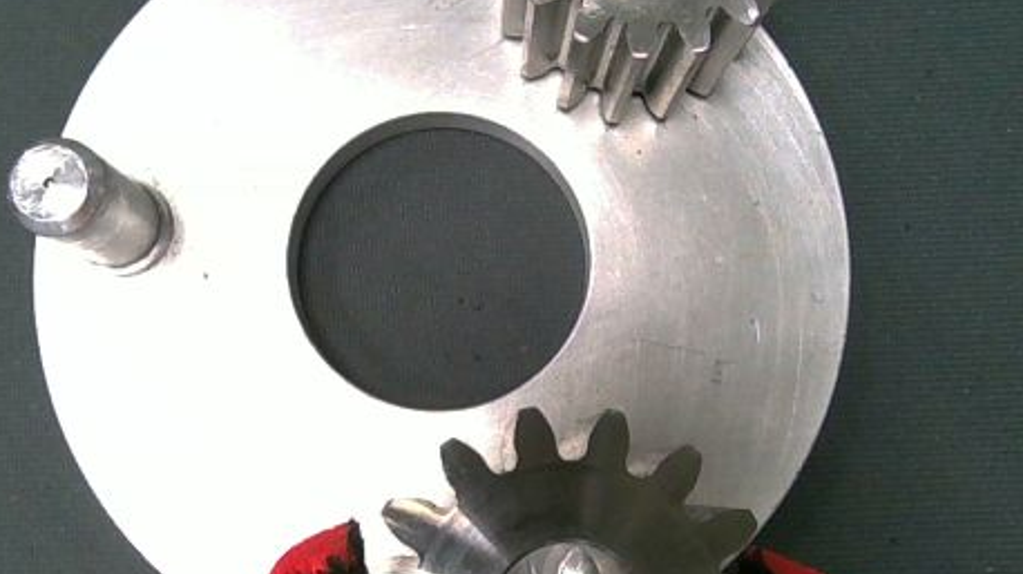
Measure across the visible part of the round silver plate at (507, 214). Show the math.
True size ≈ 12.9 cm
Opposite edges: (36, 313), (825, 148)
Size in the image = √((825 - 36)² + (313 - 148)²) = 806 px
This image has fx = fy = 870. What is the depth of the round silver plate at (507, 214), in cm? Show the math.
Distance = focal length · true size / size in the image = 870 · 12.9 / 806 = 13.9 cm
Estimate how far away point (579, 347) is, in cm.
13.7
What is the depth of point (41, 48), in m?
0.149
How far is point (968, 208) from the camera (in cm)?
14.6
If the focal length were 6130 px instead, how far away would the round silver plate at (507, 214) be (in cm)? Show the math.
Distance = focal length · true size / size in the image = 6130 · 12.9 / 806 = 98.1 cm
